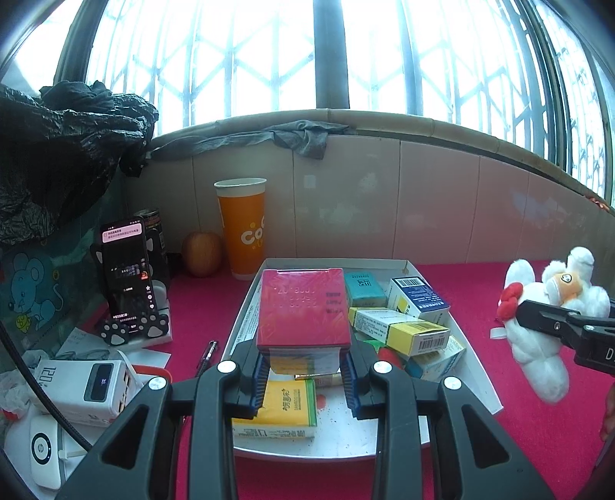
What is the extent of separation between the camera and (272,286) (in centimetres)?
8.9

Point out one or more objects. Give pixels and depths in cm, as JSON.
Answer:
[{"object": "tray", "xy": [477, 369], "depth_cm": 17.3}]

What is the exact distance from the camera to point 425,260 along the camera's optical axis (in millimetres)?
463

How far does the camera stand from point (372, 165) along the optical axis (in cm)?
39.3

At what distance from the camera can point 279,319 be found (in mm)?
81

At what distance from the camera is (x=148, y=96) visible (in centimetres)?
49.6

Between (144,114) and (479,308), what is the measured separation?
2.289 feet

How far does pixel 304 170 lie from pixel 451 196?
11.94 inches

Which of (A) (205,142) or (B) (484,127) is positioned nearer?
(A) (205,142)

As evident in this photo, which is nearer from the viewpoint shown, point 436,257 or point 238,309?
point 238,309

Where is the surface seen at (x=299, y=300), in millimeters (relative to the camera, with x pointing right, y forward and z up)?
(-2, 85, -15)

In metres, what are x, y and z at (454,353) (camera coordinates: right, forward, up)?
(0.154, 0.195, -0.095)

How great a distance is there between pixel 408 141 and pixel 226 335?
44.1 centimetres

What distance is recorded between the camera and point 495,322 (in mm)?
273

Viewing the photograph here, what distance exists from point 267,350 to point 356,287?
0.269 metres

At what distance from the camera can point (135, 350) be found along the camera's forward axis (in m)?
0.235

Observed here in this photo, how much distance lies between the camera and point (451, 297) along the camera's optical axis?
348 millimetres

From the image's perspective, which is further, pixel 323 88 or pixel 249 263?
pixel 323 88
